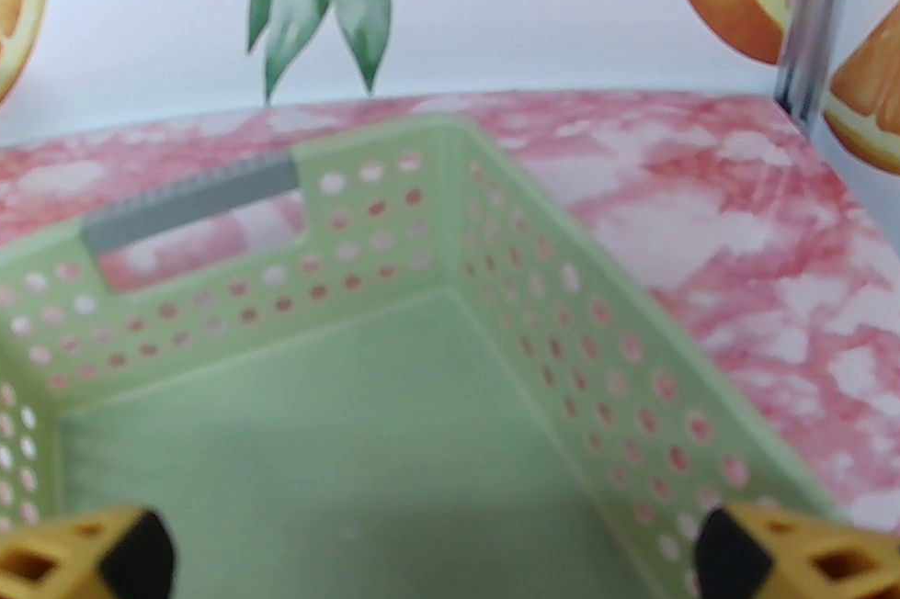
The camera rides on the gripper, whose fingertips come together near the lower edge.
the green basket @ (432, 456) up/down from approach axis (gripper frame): down by 0.07 m
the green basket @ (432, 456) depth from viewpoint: 0.21 m
